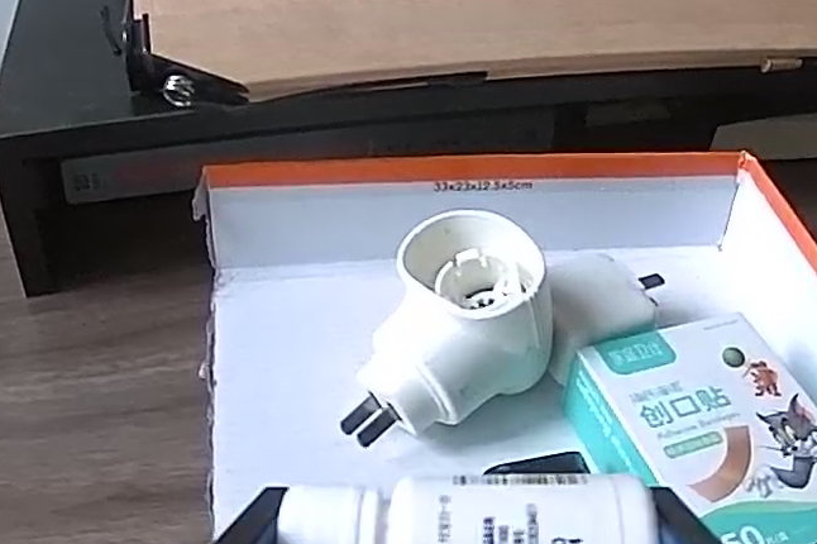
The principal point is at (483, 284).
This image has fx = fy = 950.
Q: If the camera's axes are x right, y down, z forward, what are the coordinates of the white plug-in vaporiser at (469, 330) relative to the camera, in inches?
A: (0.0, 0.4, 11.7)
